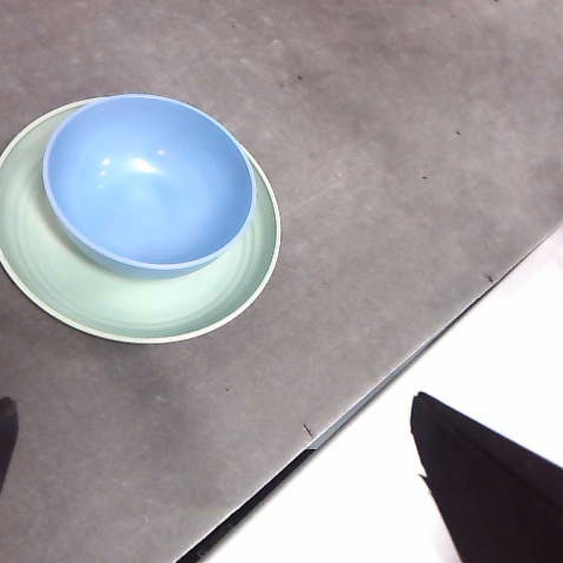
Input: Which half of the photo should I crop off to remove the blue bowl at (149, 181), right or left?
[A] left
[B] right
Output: [A] left
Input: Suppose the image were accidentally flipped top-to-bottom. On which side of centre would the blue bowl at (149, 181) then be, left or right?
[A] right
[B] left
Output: [B] left
